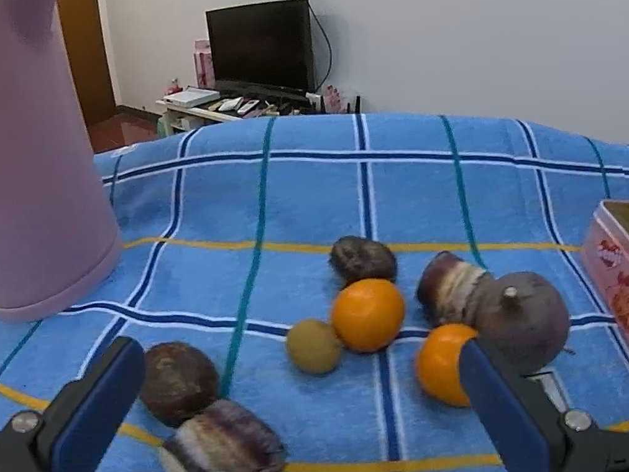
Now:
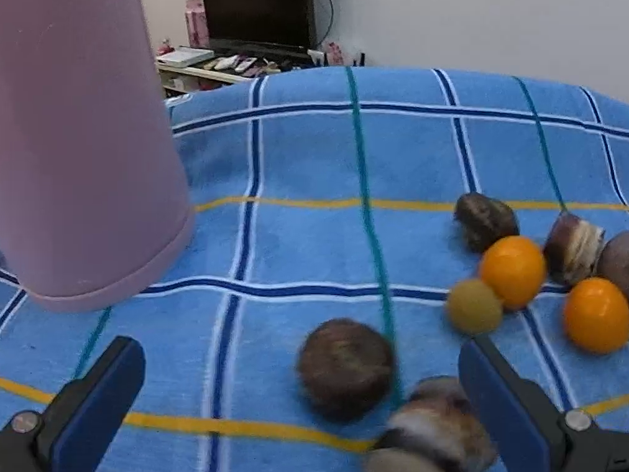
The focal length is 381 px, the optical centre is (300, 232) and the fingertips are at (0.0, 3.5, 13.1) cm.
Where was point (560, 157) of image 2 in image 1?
[480, 196]
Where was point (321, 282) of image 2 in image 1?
[191, 313]
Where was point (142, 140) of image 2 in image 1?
[66, 189]
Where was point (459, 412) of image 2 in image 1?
[219, 429]
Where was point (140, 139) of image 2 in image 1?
[64, 188]
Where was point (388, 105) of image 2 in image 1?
[298, 153]
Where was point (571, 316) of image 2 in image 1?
[422, 362]
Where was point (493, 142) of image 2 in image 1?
[401, 184]
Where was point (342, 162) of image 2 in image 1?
[248, 207]
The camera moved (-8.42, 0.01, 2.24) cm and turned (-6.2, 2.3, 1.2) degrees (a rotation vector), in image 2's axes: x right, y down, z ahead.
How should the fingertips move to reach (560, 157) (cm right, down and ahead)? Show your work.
Match in image 1: (480, 196)
Lens distortion: too large to triangulate
Depth by eye: about 25.7 cm
Right of the camera: about 21.6 cm
Down from the camera: about -6.2 cm
From the fingertips = (right, down, depth) - fingertips = (21.6, -6.2, 25.7) - (0.0, 3.5, 13.1) = (21.6, -9.7, 12.6) cm
Would the fingertips close on that exact spot? no
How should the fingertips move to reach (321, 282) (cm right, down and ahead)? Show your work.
Match in image 1: (191, 313)
Lens distortion: small
Without the rotation = (191, 313) rotated by (6.2, -2.3, -1.2) degrees = (178, 274)
Disparity in x = 178 - 321 = -143 px
Pixels from centre = 178 - 300 = -122 px
Depth = (focal length * move right - pixels from centre * move ahead) / disparity = (381 * (-8.42) - (-122) * 2.24) / (-143) = (-3208.02 - (-273.28)) / (-143) = -2934.74 / (-143) = 20.5 cm
Right of the camera = (x - centre x) * depth / focal length = (321 - 300) * 20.5 / 381 = 1.1 cm
Down from the camera = (y - centre y) * depth / focal length = (282 - 232) * 20.5 / 381 = 2.7 cm
From the fingertips = (right, down, depth) - fingertips = (1.1, 2.7, 20.5) - (0.0, 3.5, 13.1) = (1.1, -0.8, 7.4) cm
Would the fingertips close on that exact spot? no
